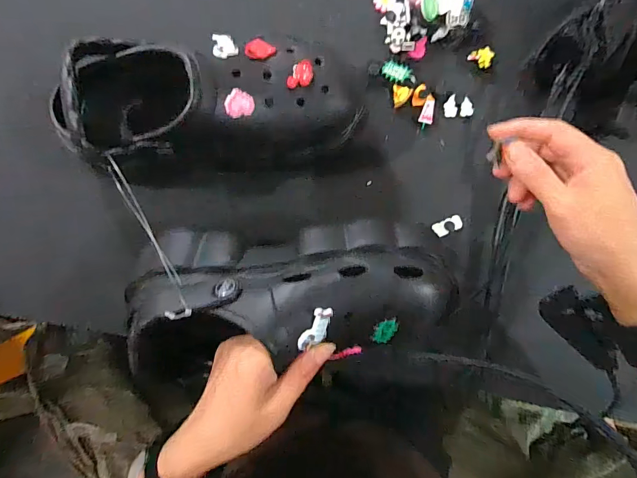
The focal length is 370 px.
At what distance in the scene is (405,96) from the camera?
39.2 centimetres

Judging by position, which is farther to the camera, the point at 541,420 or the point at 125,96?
the point at 541,420

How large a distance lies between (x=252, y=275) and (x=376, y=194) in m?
0.183

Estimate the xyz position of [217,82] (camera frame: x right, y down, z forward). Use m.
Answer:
(-0.078, -0.122, 0.286)

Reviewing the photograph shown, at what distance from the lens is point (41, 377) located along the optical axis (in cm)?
61.3

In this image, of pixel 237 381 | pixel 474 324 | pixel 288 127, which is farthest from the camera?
pixel 474 324

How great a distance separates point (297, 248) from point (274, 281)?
0.115 feet

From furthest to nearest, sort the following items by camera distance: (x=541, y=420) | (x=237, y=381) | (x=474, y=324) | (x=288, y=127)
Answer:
(x=541, y=420) → (x=474, y=324) → (x=288, y=127) → (x=237, y=381)

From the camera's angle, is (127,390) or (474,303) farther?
(127,390)

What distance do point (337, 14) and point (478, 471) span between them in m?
0.849

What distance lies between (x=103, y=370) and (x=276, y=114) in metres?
0.543

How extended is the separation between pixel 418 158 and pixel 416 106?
2.21 inches

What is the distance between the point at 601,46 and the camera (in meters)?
0.343

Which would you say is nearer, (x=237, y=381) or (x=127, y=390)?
(x=237, y=381)

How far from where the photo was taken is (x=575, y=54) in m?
0.348

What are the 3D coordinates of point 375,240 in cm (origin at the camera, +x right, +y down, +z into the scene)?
(4.4, 0.1, 28.5)

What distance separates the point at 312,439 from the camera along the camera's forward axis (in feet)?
1.598

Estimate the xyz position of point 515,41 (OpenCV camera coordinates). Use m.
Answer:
(0.212, -0.212, 0.396)

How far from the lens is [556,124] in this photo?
25.8 cm

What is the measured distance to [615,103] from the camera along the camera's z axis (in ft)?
1.277

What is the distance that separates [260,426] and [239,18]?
15.06 inches

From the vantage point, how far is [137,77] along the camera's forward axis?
335 millimetres

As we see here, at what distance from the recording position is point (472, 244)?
39.6cm
